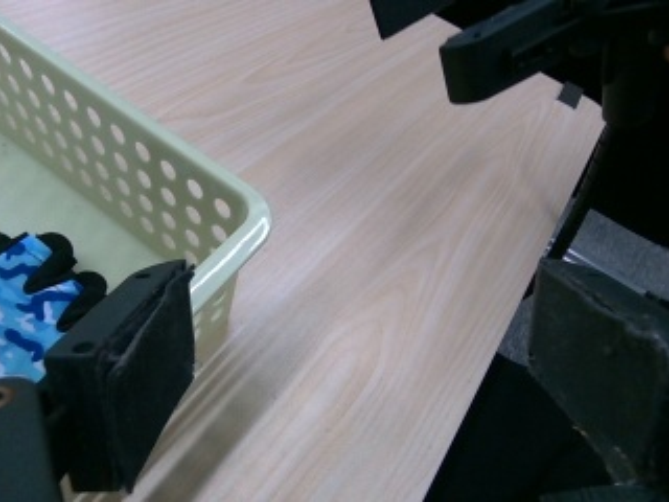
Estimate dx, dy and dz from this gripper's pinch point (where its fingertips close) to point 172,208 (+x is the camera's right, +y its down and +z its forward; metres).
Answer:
(-0.080, -0.027, 0.089)

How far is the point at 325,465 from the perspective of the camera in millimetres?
200

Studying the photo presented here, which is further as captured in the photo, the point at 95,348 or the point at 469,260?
the point at 469,260

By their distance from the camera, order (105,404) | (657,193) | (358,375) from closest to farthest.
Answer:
(105,404) < (358,375) < (657,193)

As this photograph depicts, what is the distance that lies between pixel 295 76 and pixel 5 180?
22.6 centimetres

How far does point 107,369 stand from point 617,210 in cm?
140.5

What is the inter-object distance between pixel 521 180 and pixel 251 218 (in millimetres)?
268

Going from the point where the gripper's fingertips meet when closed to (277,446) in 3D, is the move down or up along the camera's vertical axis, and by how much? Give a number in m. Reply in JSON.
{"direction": "down", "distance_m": 0.079}

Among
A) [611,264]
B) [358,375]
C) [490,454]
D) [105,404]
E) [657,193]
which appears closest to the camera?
[105,404]

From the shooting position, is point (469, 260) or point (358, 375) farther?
point (469, 260)

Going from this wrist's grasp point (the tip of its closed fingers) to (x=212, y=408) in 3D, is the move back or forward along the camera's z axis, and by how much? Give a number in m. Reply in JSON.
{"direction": "forward", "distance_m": 0.089}

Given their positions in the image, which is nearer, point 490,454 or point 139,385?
point 139,385

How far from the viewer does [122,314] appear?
7.2 centimetres

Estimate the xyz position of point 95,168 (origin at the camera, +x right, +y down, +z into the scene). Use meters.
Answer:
(-0.119, -0.041, 0.223)

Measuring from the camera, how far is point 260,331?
0.231 m

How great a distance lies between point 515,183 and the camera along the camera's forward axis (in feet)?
1.171

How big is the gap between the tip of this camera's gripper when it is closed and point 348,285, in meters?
0.148

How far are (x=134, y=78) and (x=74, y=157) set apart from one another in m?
0.126

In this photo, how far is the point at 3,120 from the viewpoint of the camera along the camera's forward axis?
0.825 ft

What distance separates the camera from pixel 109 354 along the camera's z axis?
0.214 feet

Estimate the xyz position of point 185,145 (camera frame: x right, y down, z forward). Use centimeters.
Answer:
(-6.0, -4.2, 18.0)

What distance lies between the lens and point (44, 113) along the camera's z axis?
22.0 centimetres

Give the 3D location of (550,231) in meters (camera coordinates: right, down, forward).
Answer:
(0.157, -0.014, 0.331)

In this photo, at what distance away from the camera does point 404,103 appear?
39.0 cm

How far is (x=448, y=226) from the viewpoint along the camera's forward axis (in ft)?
1.016

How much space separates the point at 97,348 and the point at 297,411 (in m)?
0.161

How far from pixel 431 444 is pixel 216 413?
103 mm
